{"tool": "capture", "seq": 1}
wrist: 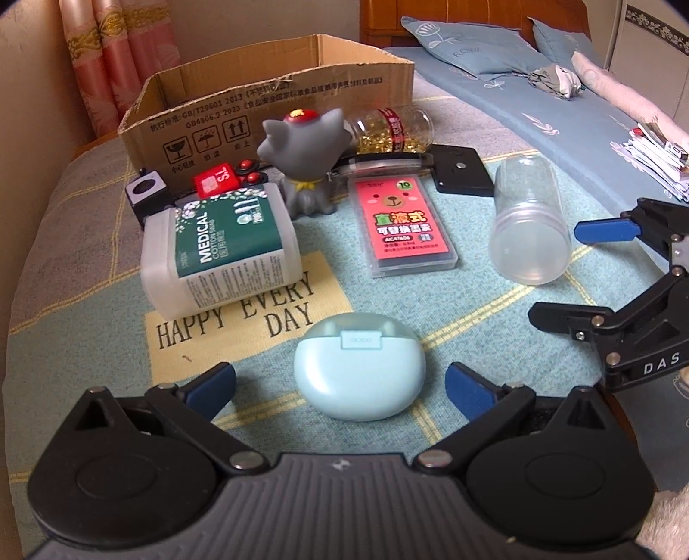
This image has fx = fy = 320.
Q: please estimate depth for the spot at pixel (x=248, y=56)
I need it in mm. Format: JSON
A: {"estimate_mm": 355}
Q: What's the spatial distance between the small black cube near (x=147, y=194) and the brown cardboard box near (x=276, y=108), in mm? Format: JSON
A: {"estimate_mm": 119}
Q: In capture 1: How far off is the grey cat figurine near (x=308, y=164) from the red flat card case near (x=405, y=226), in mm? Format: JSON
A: {"estimate_mm": 73}
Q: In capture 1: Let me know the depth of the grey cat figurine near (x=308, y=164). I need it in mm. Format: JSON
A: {"estimate_mm": 191}
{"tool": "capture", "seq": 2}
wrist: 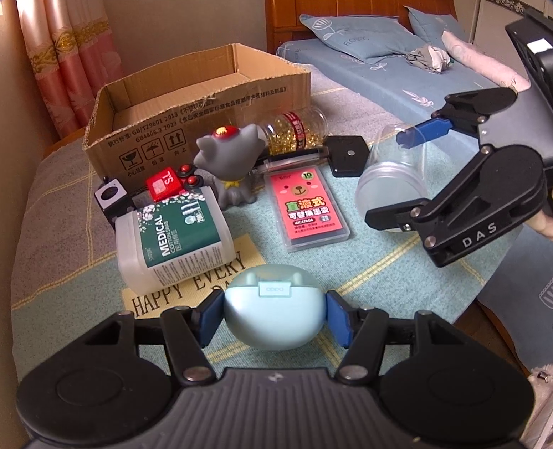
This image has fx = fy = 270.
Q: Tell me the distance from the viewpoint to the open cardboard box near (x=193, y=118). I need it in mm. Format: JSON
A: {"estimate_mm": 238}
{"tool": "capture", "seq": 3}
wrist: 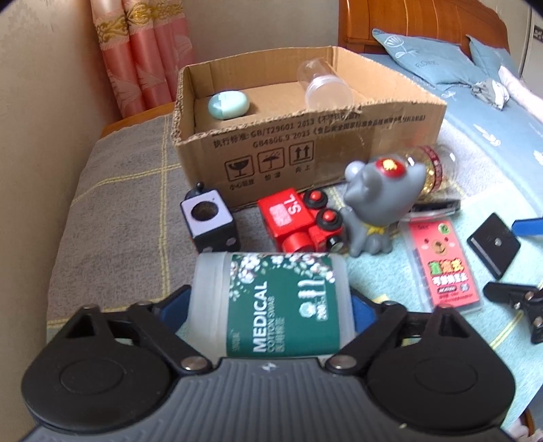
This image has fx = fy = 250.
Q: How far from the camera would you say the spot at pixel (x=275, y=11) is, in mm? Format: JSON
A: {"estimate_mm": 853}
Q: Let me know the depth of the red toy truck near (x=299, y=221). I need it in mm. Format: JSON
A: {"estimate_mm": 170}
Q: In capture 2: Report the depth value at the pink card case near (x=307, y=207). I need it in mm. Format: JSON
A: {"estimate_mm": 229}
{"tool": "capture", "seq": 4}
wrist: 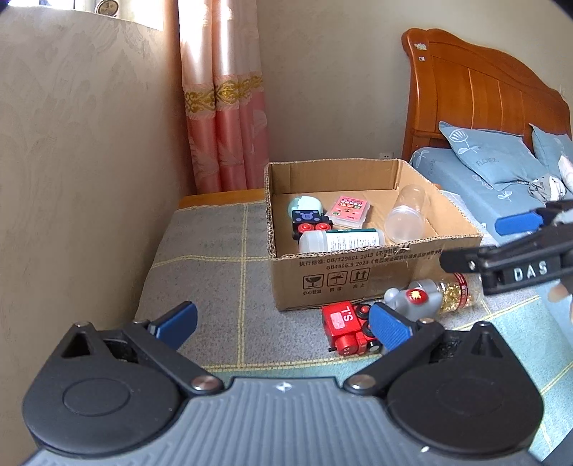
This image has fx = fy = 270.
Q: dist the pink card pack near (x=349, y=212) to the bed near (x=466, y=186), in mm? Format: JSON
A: {"estimate_mm": 709}
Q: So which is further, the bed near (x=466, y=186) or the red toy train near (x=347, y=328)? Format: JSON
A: {"estimate": "bed"}
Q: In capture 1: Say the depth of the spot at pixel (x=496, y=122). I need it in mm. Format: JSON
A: {"estimate_mm": 331}
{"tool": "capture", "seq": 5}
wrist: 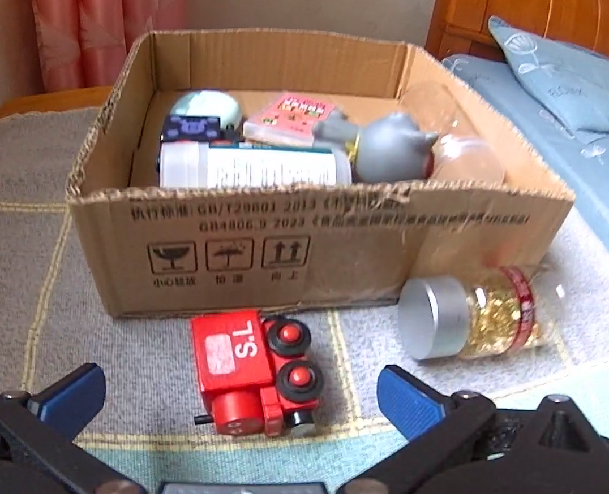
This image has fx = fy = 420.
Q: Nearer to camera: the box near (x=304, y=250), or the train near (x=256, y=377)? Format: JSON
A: {"estimate": "train"}
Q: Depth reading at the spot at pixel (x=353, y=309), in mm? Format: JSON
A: {"estimate_mm": 226}
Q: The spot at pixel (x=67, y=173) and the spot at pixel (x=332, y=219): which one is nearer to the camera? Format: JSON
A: {"estimate": "spot at pixel (x=332, y=219)"}
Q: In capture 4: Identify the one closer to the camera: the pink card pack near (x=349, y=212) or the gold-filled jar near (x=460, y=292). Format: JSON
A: {"estimate": "gold-filled jar"}
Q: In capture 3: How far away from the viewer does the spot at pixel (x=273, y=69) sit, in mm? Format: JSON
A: {"estimate_mm": 346}
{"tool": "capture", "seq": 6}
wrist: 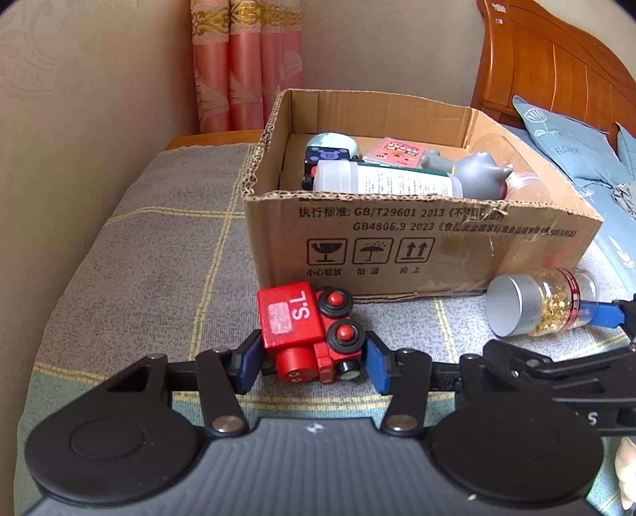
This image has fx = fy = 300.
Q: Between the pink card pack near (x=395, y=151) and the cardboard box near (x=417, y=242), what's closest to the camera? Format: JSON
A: {"estimate": "cardboard box"}
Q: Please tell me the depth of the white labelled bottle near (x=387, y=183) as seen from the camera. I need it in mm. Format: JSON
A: {"estimate_mm": 147}
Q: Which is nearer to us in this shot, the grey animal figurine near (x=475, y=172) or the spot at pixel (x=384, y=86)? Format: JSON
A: {"estimate": "grey animal figurine near (x=475, y=172)"}
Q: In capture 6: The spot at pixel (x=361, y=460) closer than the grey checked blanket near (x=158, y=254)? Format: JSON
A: {"estimate": true}
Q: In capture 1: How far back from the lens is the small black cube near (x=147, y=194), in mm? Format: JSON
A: {"estimate_mm": 171}
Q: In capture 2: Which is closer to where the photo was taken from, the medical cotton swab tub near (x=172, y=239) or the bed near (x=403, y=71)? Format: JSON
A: {"estimate": "medical cotton swab tub"}
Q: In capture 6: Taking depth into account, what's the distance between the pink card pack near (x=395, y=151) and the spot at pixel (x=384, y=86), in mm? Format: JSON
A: {"estimate_mm": 969}
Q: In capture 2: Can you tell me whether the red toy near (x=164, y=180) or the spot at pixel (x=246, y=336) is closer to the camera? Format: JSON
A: {"estimate": "spot at pixel (x=246, y=336)"}
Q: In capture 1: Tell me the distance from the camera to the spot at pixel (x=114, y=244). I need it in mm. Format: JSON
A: {"estimate_mm": 214}
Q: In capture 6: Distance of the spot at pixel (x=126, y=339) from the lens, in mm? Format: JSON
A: {"estimate_mm": 157}
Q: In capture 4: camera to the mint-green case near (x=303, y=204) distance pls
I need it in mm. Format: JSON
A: {"estimate_mm": 388}
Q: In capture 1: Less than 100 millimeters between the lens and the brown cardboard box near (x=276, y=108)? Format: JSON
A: {"estimate": false}
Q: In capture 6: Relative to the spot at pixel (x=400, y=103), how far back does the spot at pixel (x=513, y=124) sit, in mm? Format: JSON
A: {"estimate_mm": 578}
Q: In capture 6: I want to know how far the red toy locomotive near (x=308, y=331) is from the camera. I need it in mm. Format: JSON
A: {"estimate_mm": 136}
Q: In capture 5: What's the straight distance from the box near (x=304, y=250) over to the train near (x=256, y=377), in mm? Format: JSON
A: {"estimate_mm": 59}
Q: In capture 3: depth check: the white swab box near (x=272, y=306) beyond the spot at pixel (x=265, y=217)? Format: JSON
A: {"estimate": false}
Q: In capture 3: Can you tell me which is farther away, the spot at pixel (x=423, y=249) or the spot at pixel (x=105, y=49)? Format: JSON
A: {"estimate": "spot at pixel (x=105, y=49)"}
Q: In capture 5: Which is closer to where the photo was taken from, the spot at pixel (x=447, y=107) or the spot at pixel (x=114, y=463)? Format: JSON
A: {"estimate": "spot at pixel (x=114, y=463)"}
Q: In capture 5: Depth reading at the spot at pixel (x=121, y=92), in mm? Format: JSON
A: {"estimate_mm": 221}
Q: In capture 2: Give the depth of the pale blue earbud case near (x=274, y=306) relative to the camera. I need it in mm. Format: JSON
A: {"estimate_mm": 134}
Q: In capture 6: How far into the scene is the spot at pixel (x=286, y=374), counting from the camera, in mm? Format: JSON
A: {"estimate_mm": 130}
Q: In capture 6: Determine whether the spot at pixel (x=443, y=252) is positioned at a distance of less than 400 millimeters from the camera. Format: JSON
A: {"estimate": true}
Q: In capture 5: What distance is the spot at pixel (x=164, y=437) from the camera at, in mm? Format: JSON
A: {"estimate_mm": 160}
